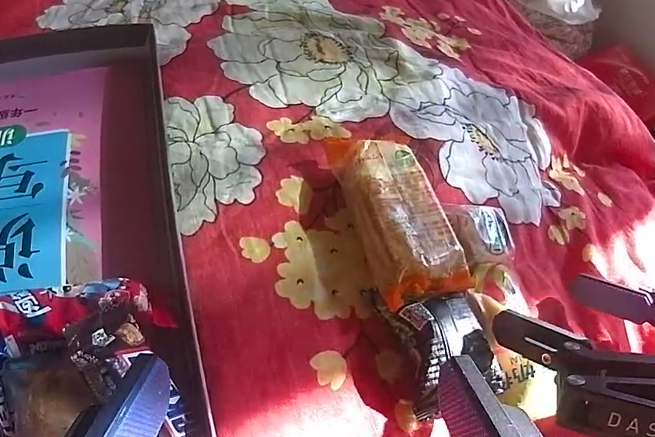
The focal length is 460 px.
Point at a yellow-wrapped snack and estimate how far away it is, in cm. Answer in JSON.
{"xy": [405, 233], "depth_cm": 21.7}
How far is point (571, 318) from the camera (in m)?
0.242
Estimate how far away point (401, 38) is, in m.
0.359
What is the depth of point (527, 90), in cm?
33.8
